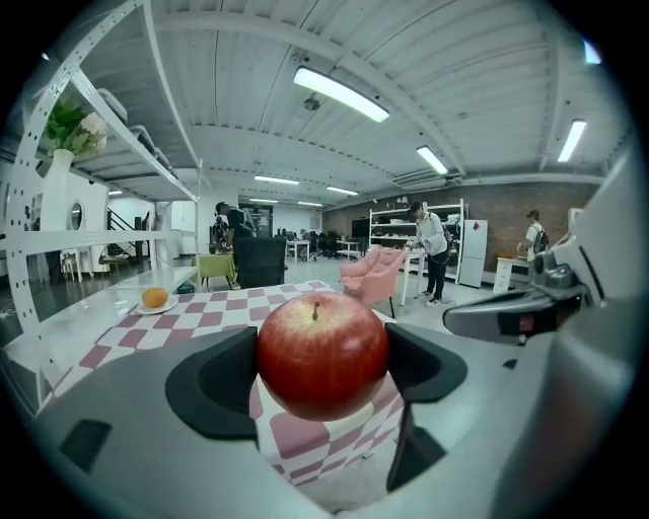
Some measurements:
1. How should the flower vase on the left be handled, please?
Please grip it gently around its body and keep it upright so the flowers don't fall out.
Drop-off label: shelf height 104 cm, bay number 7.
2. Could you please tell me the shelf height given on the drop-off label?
104 cm.
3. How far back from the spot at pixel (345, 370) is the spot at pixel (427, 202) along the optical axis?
13.2 feet.
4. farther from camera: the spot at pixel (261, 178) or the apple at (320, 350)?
The spot at pixel (261, 178).
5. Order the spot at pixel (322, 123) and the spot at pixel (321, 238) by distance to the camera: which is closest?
The spot at pixel (322, 123).
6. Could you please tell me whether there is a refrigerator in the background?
Yes, there is a refrigerator near the shelves in the background.
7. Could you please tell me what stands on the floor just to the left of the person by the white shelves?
A pink armchair.
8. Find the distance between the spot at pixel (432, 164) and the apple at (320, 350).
12.4 feet.
